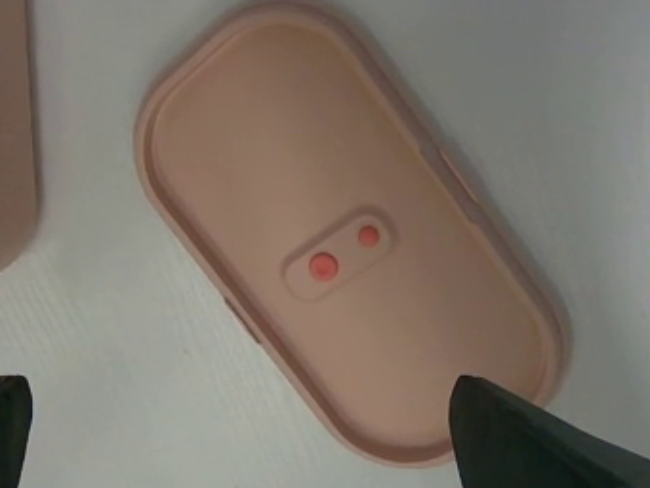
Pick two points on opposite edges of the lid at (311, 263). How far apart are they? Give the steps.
Physical size ~ 10.0 cm
Endpoints: (238, 317), (448, 165)
Apparent size = sqrt((448 - 238)**2 + (317 - 165)**2) = 259 px
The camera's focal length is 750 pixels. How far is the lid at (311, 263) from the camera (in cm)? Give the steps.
Depth = focal length * physical size / apparent size = 750 * 10.0 / 259 = 29.0 cm
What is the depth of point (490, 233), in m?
0.263
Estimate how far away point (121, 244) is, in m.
0.311
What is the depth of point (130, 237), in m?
0.309
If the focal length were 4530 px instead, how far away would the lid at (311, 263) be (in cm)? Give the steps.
Depth = focal length * physical size / apparent size = 4530 * 10.0 / 259 = 174.9 cm
